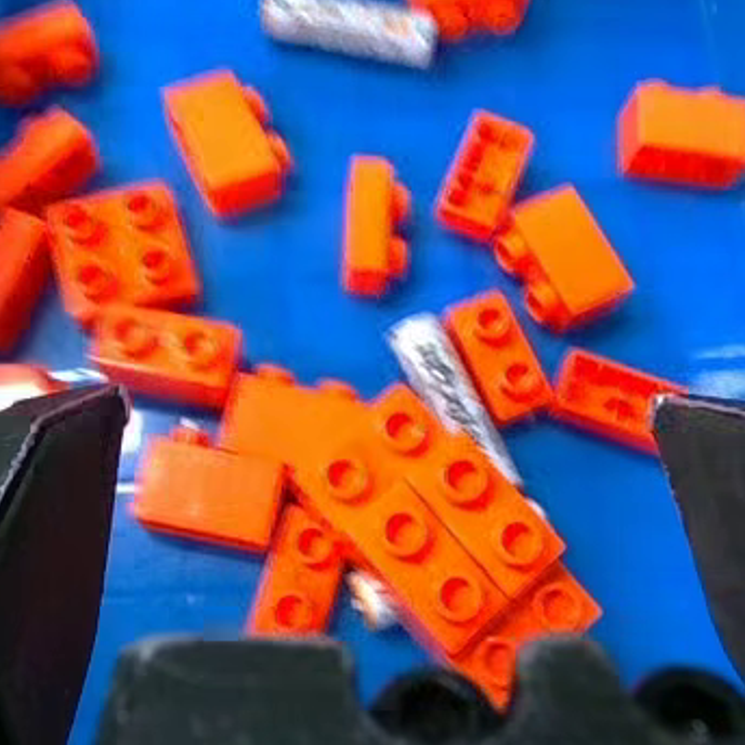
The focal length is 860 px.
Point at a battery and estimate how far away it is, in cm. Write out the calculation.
Position in the image: (325, 20)
Opposite edges: (260, 8), (437, 42)
Span in pixels = √((437 − 260)² + (42 − 8)²) = 180 px
True span ≈ 4.8 cm
Distance = focal length × true span ÷ span in pixels = 860 × 4.8 ÷ 180 = 22.9 cm
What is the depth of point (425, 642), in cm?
18.0
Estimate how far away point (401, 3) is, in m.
0.243
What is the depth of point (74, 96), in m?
0.225
